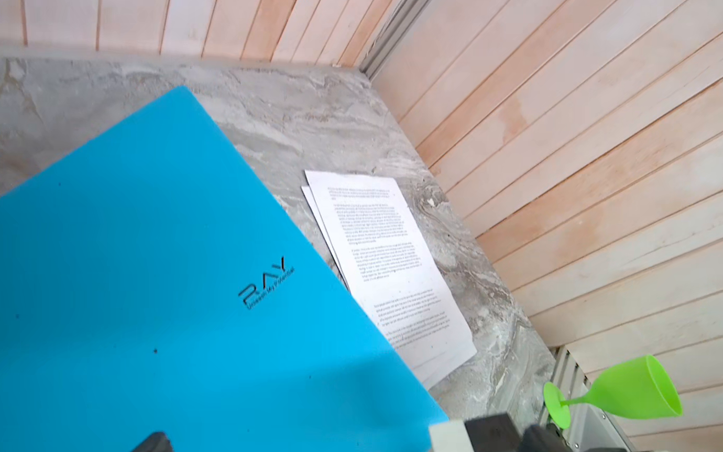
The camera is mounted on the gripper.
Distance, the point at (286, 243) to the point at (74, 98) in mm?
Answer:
312
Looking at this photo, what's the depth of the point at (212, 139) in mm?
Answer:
241
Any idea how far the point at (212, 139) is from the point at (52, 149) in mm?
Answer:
208
